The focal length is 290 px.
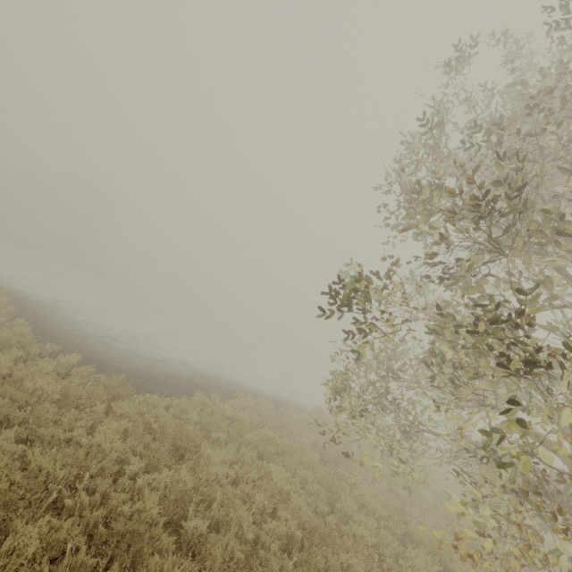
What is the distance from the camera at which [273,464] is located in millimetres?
7285

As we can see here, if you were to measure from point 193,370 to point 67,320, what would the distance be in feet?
22.1

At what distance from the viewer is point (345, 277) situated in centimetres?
584

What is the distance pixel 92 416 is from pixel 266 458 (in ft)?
16.1

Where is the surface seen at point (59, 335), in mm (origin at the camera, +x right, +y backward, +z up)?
(-9271, -11703, -2030)

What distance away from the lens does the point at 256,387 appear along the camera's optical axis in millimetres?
17250

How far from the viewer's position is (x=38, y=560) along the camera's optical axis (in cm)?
330

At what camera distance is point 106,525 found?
14.3 ft

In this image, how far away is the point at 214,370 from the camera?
17.1 metres

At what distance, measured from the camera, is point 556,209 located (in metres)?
3.43

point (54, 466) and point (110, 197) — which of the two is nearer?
point (54, 466)

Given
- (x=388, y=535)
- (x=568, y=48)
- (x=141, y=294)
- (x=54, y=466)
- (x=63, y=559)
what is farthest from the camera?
(x=141, y=294)

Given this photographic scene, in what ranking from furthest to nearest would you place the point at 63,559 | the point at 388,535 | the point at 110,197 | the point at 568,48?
1. the point at 110,197
2. the point at 388,535
3. the point at 568,48
4. the point at 63,559

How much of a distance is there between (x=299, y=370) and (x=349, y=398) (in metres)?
31.7

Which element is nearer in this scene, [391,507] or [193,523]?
[193,523]

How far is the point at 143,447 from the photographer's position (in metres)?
6.30

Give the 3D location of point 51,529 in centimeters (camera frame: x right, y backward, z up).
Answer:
(-316, -386, -328)

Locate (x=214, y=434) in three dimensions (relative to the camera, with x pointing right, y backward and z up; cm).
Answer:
(-196, -780, -406)

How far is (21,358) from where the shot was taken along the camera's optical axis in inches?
317

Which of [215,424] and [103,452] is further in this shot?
[215,424]
